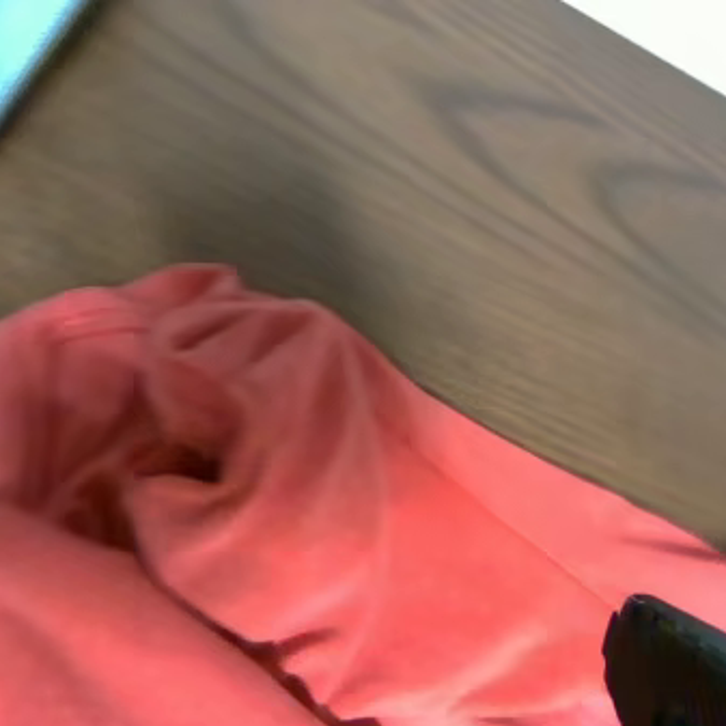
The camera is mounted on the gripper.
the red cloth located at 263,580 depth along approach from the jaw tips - 0.08 m.
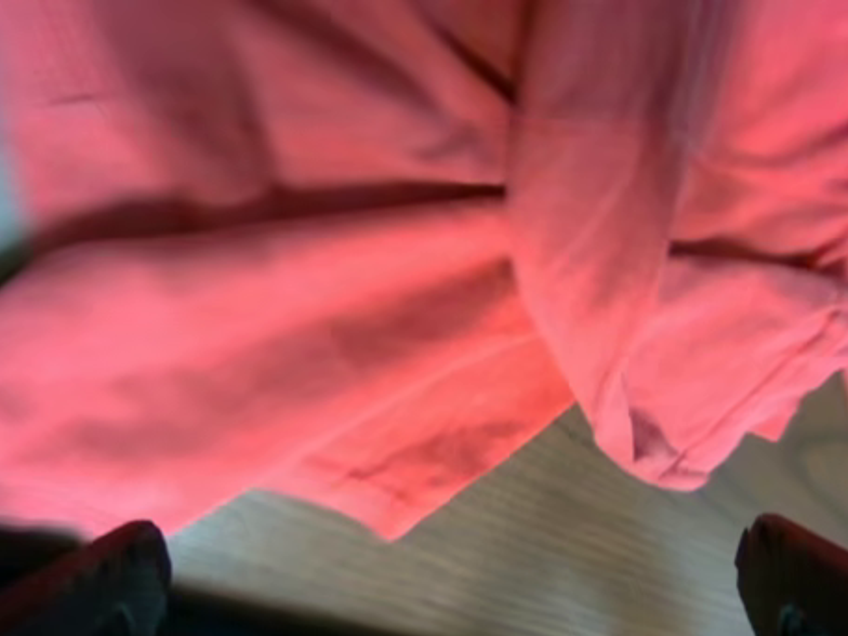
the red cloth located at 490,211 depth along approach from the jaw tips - 0.10 m.
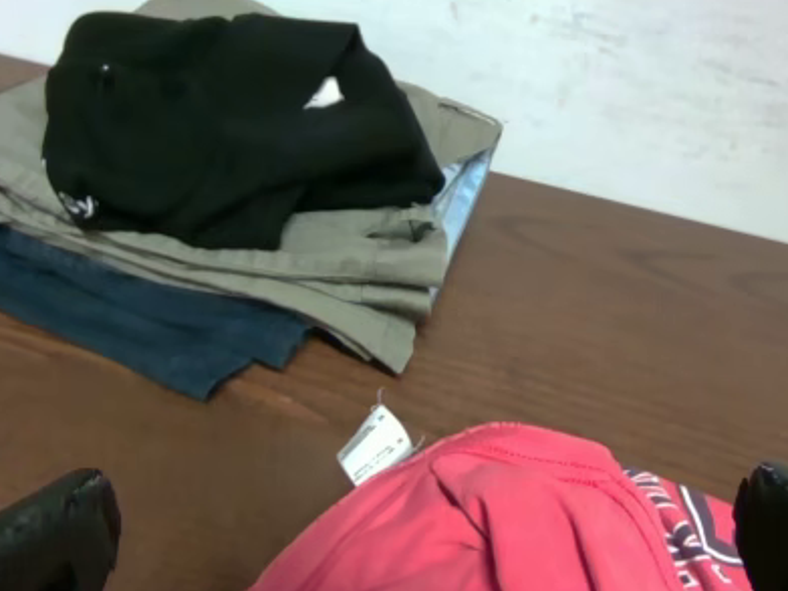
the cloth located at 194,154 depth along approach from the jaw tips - 0.25 m.
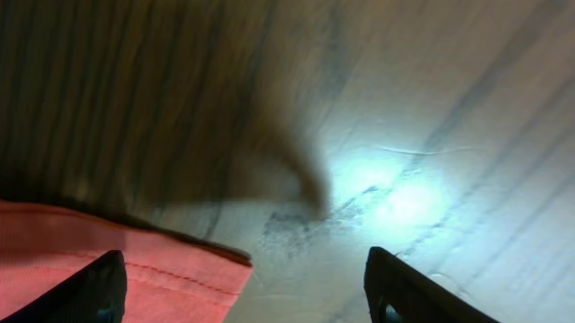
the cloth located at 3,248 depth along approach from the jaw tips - 0.01 m.
